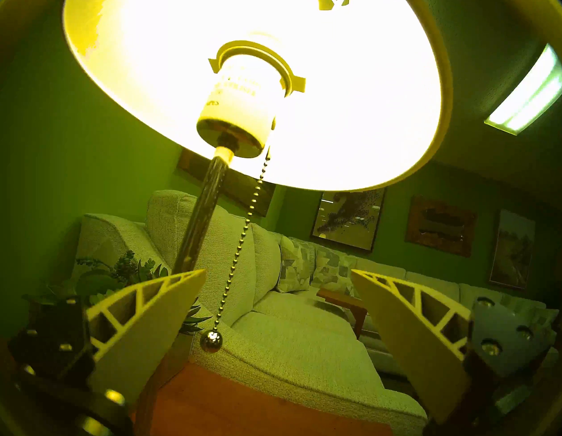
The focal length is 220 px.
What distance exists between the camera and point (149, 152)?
0.734 m

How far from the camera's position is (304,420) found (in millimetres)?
309

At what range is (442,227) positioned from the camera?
2519 millimetres

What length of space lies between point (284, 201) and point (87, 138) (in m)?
2.488

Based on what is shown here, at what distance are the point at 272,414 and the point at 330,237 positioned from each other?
8.293ft

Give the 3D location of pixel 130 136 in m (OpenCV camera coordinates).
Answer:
(-0.494, -0.267, 0.643)

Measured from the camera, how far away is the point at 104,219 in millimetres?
512

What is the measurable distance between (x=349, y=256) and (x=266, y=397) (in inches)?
83.17

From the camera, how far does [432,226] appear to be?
100.29 inches

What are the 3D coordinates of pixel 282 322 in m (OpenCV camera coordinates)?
(0.004, 0.471, 0.961)

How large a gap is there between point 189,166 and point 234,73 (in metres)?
0.905

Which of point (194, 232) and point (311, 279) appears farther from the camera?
point (311, 279)

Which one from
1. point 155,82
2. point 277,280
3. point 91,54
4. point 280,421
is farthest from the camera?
point 277,280

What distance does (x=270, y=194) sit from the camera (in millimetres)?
2118

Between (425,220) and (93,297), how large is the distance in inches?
122.31

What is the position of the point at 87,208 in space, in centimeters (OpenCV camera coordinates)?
(-56.7, -2.8, 55.5)

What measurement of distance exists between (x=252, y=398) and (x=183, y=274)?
37.1cm

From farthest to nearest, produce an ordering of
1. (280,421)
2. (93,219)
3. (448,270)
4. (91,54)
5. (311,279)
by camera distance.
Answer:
(448,270)
(311,279)
(93,219)
(280,421)
(91,54)

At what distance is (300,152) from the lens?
0.195 meters

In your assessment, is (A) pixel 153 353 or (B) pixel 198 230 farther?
(B) pixel 198 230

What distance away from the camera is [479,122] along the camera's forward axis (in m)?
1.740

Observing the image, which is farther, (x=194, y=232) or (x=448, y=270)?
(x=448, y=270)

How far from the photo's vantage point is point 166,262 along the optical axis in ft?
1.886
